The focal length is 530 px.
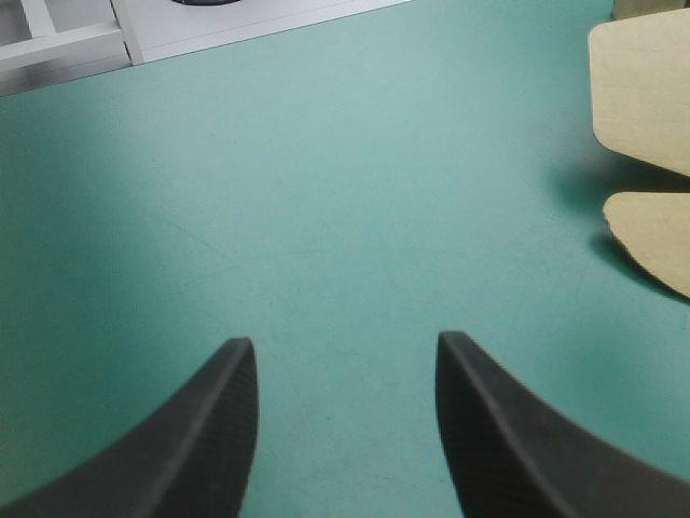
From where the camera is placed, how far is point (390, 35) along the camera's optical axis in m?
0.622

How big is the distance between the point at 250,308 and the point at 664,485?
32.1 cm

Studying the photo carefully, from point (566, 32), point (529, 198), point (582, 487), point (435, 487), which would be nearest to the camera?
point (582, 487)

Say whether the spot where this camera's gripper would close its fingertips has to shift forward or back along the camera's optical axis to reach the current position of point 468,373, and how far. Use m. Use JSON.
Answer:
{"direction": "back", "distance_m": 0.025}

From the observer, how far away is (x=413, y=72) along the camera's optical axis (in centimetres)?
56.7

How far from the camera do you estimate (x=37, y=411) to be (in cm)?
32.0

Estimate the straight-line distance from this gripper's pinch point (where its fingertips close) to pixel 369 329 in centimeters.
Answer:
23.6

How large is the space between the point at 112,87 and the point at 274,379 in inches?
15.13

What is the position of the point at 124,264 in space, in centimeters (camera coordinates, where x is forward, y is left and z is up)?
(39.6, 16.0, -2.4)

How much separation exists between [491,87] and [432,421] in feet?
1.181

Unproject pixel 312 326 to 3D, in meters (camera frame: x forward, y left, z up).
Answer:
(0.356, 0.019, -0.063)

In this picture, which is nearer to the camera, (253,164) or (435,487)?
(435,487)

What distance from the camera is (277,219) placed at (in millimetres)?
424

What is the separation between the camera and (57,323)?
363 millimetres

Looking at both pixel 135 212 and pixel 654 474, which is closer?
pixel 654 474

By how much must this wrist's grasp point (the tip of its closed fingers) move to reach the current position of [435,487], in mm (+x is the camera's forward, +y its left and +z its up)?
(166, -49, -104)

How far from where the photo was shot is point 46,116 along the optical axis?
0.525 meters

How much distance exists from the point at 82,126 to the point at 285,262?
0.877ft

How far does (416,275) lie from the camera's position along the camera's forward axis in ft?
1.255

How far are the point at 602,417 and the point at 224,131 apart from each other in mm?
383

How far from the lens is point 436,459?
0.296m

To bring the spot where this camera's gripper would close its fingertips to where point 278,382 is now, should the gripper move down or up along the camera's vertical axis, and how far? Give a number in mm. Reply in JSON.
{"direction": "down", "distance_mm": 61}

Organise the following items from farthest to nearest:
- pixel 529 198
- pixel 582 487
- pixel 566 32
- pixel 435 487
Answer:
1. pixel 566 32
2. pixel 529 198
3. pixel 435 487
4. pixel 582 487

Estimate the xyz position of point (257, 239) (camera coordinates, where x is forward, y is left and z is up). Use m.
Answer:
(0.411, 0.064, -0.005)

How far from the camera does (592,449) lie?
7.2cm

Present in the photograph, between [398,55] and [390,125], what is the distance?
0.130 meters
